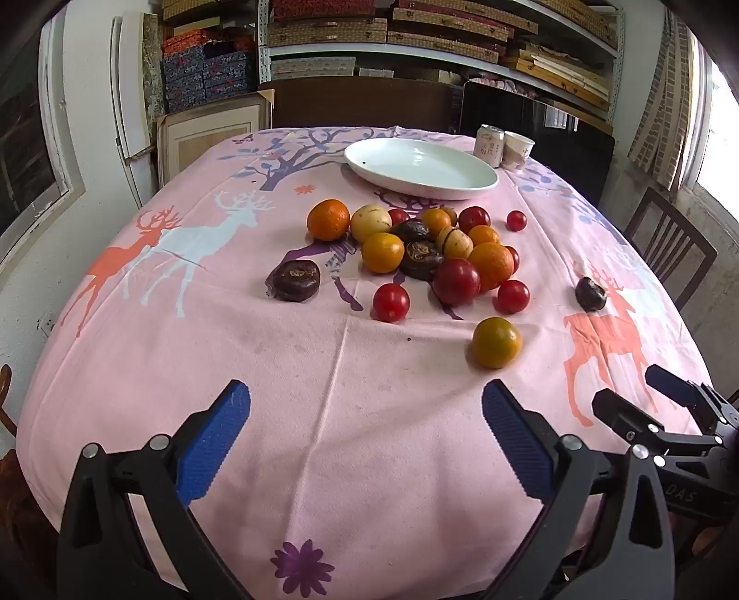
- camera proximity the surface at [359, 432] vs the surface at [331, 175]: surface at [359, 432]
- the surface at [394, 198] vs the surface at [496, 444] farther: surface at [394, 198]
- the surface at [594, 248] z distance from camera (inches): 13.1
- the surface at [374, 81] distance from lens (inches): 38.4
